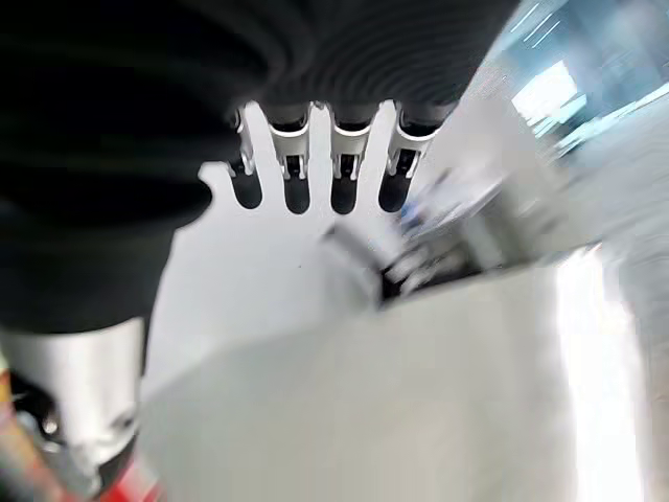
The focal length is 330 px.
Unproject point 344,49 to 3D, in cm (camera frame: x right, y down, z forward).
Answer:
(0.5, -3.9, 5.9)

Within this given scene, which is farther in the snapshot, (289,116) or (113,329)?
(289,116)

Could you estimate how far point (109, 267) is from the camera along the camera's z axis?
2.55 inches

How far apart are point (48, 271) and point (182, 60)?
0.151 ft

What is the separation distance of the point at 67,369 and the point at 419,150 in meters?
0.133

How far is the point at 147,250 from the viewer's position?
2.61 inches

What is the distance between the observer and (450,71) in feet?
0.225

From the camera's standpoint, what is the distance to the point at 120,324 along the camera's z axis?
78 mm

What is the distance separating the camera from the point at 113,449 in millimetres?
119

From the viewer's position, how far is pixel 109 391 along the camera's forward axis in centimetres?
9.1

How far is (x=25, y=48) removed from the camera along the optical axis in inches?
1.65

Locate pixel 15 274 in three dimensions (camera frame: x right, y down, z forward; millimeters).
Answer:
(-56, 1, 61)

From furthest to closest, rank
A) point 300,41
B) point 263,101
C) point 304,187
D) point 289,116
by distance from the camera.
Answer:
point 304,187, point 289,116, point 263,101, point 300,41

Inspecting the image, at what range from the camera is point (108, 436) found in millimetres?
108

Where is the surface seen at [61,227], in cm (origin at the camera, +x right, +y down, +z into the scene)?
(-4.3, -0.7, 5.5)

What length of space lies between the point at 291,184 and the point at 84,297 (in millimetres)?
113

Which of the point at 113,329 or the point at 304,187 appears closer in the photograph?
the point at 113,329

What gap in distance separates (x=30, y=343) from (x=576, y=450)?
0.378 meters

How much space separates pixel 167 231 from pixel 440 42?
0.062 metres

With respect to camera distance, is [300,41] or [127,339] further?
[127,339]

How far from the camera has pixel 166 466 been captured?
27.8 centimetres

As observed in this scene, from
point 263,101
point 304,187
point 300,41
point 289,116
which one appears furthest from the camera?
point 304,187

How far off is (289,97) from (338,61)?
0.015 metres
